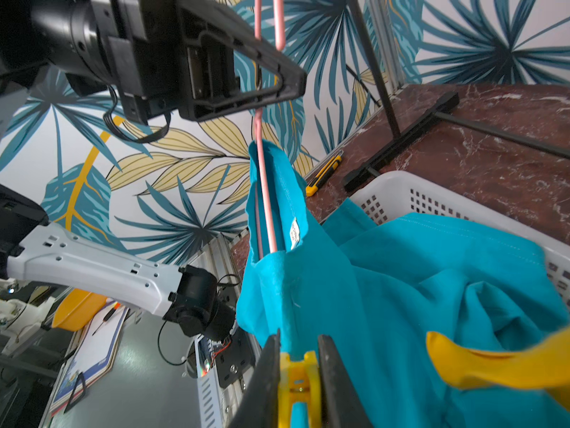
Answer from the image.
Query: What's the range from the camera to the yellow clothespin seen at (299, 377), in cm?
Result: 8.1 cm.
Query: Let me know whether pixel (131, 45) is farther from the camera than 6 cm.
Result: Yep.
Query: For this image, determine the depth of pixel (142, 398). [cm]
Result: 50.3 cm.
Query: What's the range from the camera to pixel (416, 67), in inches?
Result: 26.8 in.
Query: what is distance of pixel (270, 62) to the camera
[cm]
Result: 15.0 cm.
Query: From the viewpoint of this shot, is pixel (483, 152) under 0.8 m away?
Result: Yep.
